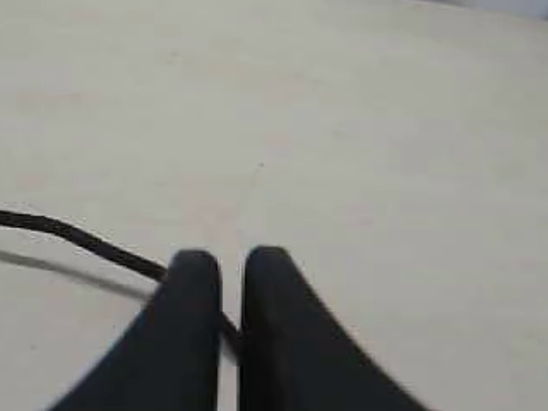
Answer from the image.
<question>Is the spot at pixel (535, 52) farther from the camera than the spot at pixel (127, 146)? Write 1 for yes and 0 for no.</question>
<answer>1</answer>
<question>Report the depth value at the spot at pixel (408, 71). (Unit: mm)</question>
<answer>About 641 millimeters.</answer>
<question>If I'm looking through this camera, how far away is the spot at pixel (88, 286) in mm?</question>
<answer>About 388 millimeters.</answer>
